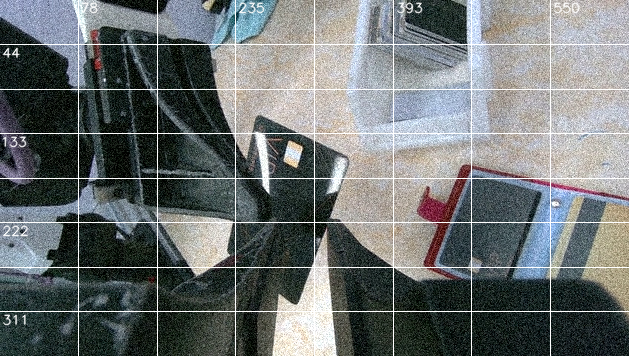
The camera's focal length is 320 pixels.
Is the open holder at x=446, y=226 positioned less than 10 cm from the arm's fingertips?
no
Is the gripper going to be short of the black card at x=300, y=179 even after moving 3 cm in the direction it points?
no
